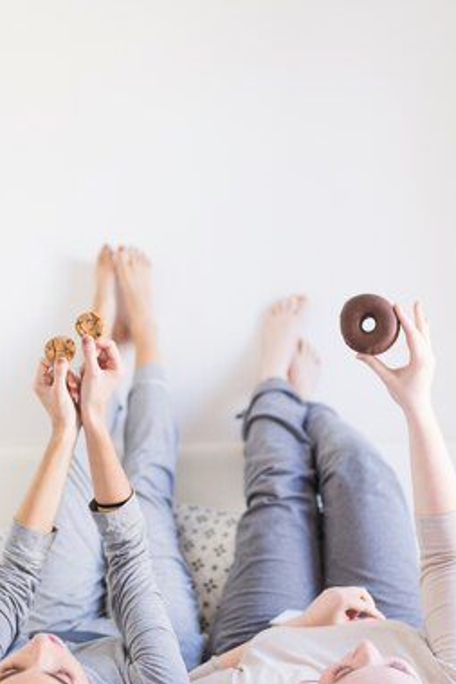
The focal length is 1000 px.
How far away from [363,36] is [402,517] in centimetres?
118

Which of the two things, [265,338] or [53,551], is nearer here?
[53,551]

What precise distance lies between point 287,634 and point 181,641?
33 cm

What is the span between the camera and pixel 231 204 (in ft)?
7.99

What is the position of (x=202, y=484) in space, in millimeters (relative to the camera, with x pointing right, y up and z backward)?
(-59, -331, -2301)

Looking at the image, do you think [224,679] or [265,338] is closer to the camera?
[224,679]

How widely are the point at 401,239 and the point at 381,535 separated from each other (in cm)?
82

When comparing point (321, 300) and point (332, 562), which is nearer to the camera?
point (332, 562)

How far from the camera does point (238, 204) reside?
2.44 m

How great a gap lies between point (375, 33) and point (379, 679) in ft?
5.49

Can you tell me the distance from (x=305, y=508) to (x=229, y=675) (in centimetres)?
58

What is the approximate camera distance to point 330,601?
64.5 inches

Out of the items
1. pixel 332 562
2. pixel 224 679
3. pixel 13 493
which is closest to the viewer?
pixel 224 679

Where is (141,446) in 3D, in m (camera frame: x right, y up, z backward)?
(-0.19, -0.23, -2.16)

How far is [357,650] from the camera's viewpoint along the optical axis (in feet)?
4.39

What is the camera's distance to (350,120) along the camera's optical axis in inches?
95.7

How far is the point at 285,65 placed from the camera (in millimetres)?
2440

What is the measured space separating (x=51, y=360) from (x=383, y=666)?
72 centimetres

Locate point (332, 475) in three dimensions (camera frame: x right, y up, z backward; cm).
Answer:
(21, -27, -200)

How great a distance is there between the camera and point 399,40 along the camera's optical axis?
8.01 ft

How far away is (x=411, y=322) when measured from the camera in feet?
4.91

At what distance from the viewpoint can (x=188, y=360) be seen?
244 cm

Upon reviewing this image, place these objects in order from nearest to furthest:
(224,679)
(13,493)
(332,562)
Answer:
(224,679), (332,562), (13,493)
